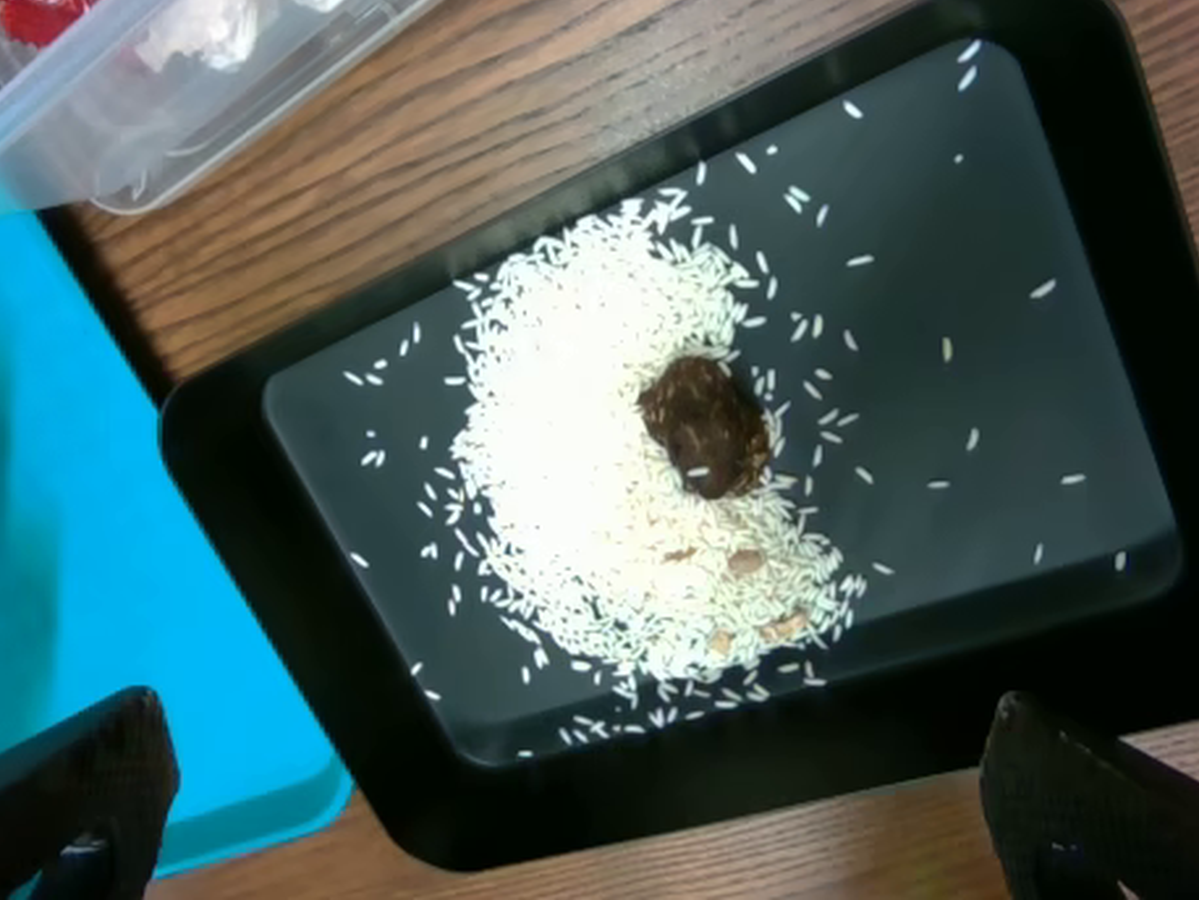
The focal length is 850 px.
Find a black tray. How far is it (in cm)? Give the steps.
Position in the image: (1100, 637)
Edges: (619, 157), (818, 797)
Size in pixels = √((818 − 619)² + (797 − 157)²) = 670 px
Actual size ≈ 19.7 cm
Distance = focal length × actual size / size in pixels = 850 × 19.7 / 670 = 25.0 cm
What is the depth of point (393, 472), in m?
0.284
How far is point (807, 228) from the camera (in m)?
0.230
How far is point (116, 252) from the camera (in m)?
0.286
